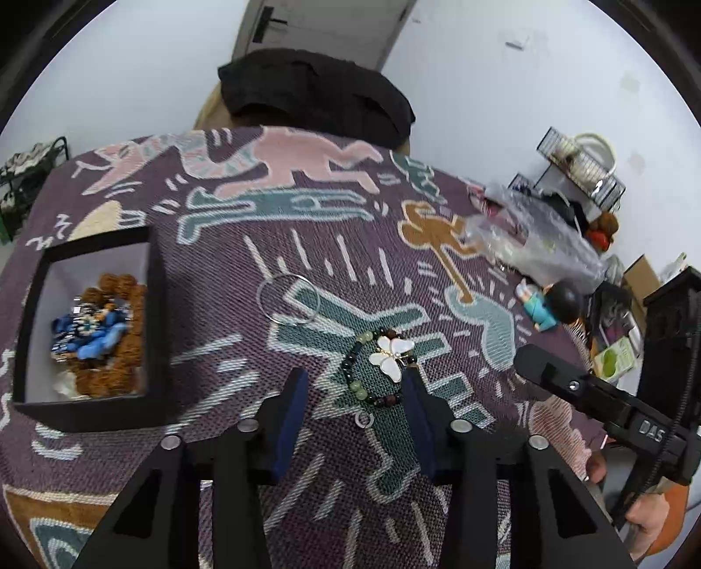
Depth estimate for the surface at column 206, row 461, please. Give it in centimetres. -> 6.2 centimetres
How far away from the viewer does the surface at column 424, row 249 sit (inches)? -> 12.7 inches
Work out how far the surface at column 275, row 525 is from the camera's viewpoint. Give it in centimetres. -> 11.4 centimetres
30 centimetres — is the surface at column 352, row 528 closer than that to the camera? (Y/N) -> Y
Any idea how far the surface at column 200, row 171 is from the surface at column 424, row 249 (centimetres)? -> 30.4 centimetres
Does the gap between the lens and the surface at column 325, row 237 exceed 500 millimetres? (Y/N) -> N
